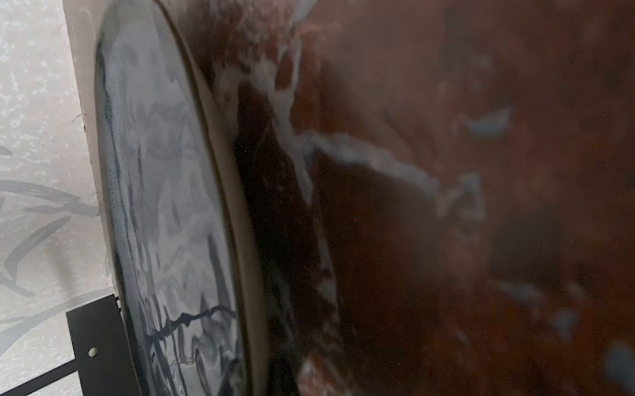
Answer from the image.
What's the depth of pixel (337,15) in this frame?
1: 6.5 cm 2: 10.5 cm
1
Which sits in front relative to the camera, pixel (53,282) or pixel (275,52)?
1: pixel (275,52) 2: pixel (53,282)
1
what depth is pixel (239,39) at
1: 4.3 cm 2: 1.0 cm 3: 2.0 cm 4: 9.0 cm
4
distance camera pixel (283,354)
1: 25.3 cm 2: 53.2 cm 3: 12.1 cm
3
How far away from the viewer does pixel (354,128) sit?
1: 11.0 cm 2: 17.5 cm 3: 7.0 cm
3
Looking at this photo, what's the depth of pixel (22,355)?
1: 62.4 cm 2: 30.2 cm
1
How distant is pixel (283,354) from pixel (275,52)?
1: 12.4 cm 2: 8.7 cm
2
